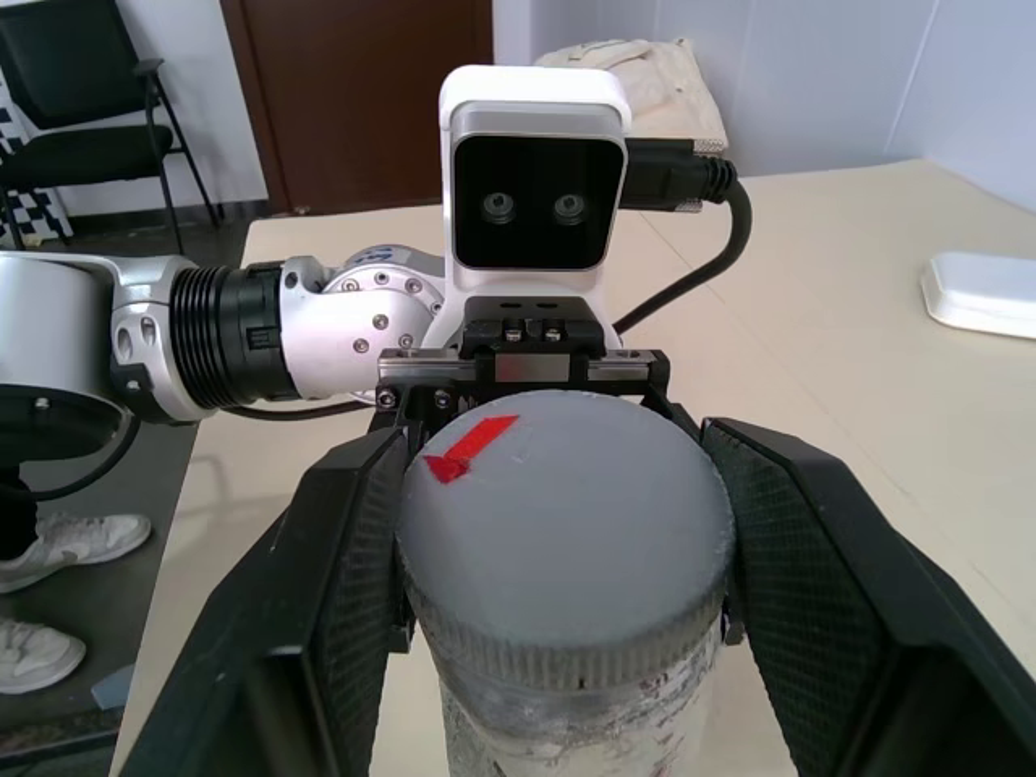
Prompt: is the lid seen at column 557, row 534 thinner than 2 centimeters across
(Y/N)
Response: N

